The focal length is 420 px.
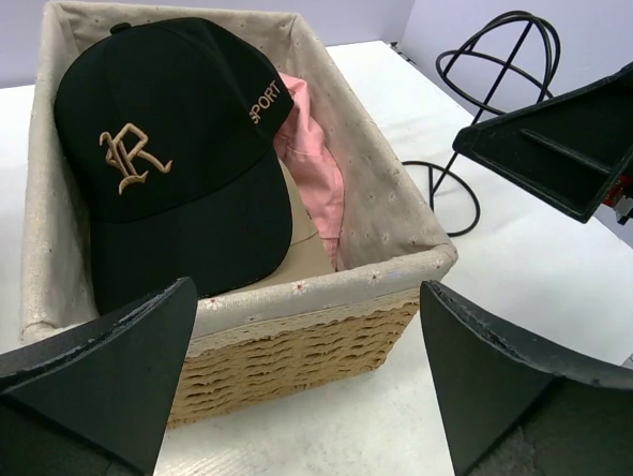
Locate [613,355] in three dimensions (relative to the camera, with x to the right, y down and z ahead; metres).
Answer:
(0.347, 0.137, 0.481)

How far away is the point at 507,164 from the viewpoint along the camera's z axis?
0.220m

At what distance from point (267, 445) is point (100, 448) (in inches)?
11.57

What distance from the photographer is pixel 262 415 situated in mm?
365

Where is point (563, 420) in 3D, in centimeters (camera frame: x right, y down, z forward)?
(3.6, 2.7, 6.0)

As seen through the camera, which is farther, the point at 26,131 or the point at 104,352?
the point at 26,131

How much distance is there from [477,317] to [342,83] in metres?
0.328

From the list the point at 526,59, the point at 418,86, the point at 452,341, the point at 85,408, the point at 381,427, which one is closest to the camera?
the point at 85,408

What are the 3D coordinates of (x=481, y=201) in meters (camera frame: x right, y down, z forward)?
(0.241, -0.054, 0.610)

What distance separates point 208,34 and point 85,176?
0.141m

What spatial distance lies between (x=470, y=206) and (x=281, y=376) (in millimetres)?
391

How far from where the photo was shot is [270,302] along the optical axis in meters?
0.235

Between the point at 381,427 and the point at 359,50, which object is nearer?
the point at 381,427

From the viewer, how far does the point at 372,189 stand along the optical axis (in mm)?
352

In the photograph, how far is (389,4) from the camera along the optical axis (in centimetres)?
82.6

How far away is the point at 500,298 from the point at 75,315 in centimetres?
44.3

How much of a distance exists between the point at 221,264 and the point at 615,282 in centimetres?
54.4

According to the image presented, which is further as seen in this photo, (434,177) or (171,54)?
(434,177)

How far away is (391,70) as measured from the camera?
803 millimetres

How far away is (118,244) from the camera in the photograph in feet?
1.005

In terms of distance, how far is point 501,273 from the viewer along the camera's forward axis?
0.526 metres

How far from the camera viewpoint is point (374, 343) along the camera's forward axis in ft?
1.172

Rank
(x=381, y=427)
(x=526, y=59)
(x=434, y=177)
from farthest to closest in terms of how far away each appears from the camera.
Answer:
(x=526, y=59) > (x=434, y=177) > (x=381, y=427)
